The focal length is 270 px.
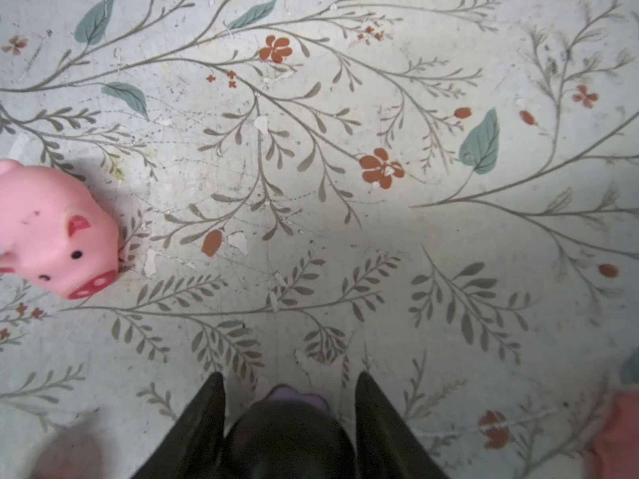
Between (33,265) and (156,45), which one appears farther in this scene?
(156,45)

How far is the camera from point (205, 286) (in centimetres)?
10.5

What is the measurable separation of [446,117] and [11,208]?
17.5 centimetres

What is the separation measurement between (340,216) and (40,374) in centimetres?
12.9

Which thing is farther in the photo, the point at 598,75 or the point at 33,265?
the point at 598,75

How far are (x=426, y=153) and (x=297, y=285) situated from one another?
8.2 centimetres

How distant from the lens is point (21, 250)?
7.5 centimetres

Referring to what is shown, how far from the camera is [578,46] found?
0.492ft

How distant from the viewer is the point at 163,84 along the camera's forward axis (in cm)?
11.8

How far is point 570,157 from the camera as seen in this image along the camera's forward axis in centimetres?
13.7

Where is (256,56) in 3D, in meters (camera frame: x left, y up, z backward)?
(0.031, 0.084, -0.127)

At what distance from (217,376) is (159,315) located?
0.038 meters

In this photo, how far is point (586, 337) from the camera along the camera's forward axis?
0.399ft

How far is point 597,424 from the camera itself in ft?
0.379

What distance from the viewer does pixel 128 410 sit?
0.094 meters

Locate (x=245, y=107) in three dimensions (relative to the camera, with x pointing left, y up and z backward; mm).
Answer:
(35, 58, -121)
